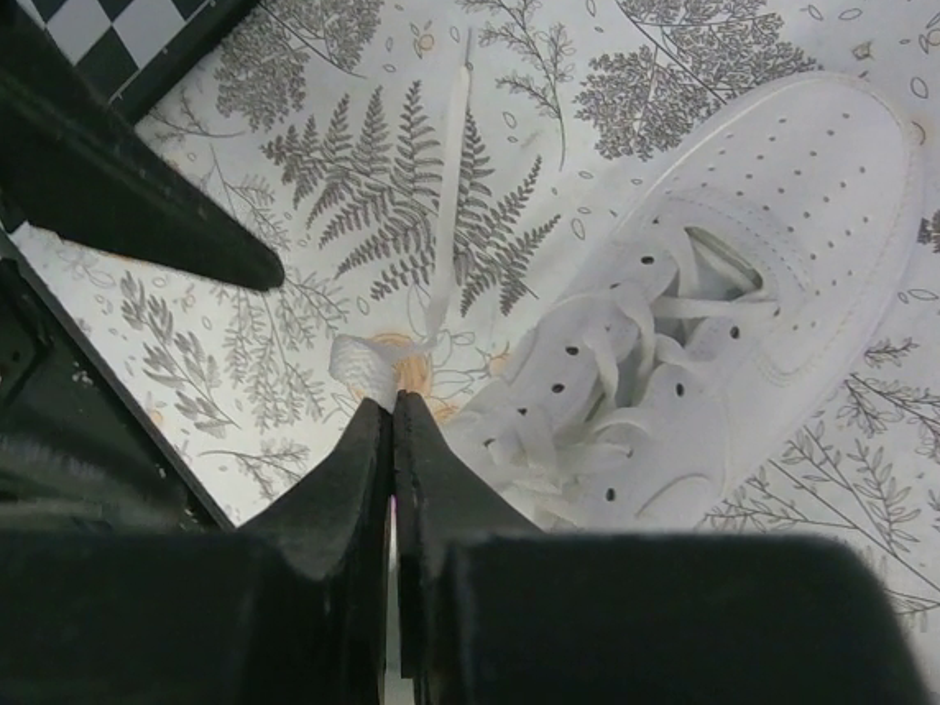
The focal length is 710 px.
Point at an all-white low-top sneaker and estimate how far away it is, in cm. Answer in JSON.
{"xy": [702, 334], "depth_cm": 21.5}
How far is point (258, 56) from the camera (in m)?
0.374
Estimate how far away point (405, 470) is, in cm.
10.1
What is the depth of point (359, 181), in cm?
34.8
